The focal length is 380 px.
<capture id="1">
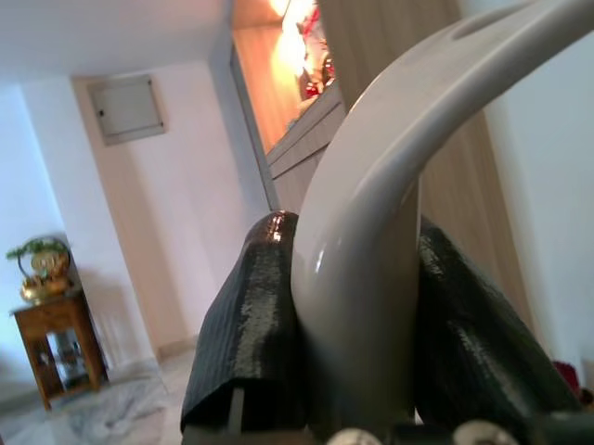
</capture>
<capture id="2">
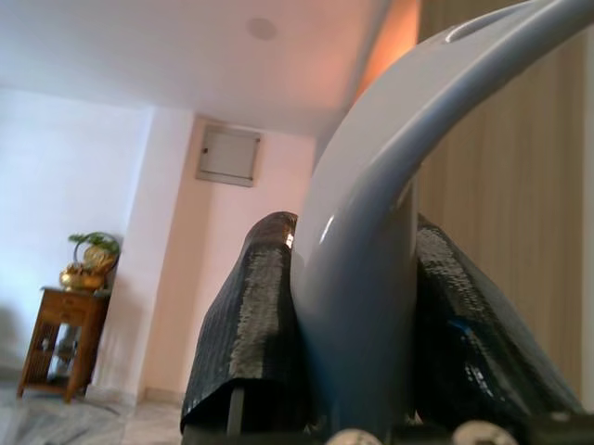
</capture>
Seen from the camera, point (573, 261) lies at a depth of 84.6 cm.
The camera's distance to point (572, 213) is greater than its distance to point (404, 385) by 79.5 cm.
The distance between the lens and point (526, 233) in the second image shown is 84.9 cm.
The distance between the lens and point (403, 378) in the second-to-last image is 6.5 cm.
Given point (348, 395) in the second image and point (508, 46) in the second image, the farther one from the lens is point (508, 46) in the second image.
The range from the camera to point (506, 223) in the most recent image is 84.9 cm.
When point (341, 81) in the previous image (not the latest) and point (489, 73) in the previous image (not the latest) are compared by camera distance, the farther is point (341, 81) in the previous image (not the latest).
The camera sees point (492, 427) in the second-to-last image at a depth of 7.3 cm.
